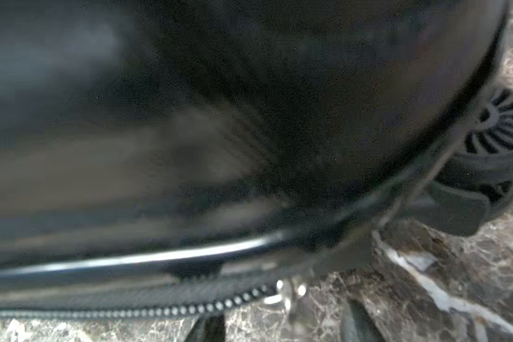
remaining stroke from the fingertips to the wheel at (500, 147): 4.3 centimeters
sideways move to the wheel at (500, 147): 8.4 centimeters right
